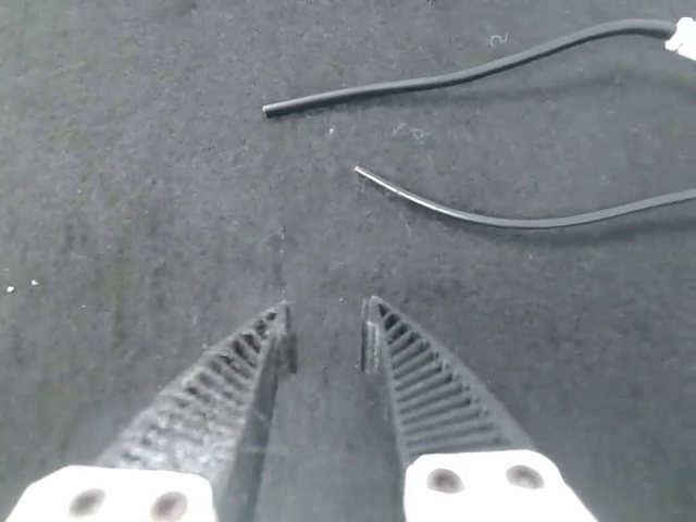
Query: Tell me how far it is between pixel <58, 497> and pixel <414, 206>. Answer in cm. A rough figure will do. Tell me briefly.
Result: Between pixel <58, 497> and pixel <414, 206>, the distance is 12 centimeters.
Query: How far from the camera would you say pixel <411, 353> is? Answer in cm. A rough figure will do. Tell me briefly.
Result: Looking through the camera, pixel <411, 353> is about 11 centimeters away.
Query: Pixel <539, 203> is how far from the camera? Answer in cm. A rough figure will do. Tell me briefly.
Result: From where the picture was taken, pixel <539, 203> is about 15 centimeters away.
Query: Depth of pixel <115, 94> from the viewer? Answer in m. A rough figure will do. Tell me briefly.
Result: The depth of pixel <115, 94> is 0.18 meters.
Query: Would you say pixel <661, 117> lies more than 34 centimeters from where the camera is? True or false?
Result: False.
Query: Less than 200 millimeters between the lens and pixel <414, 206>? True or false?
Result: True.
